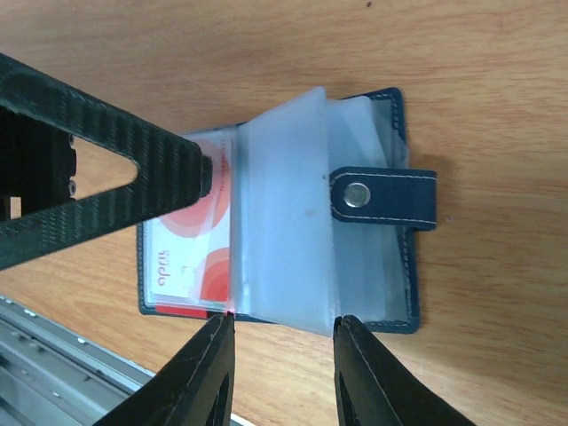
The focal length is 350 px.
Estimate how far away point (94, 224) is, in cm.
8.3
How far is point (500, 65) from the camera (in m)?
0.134
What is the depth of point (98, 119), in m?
0.081
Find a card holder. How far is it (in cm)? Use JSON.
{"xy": [330, 204], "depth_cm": 13.2}
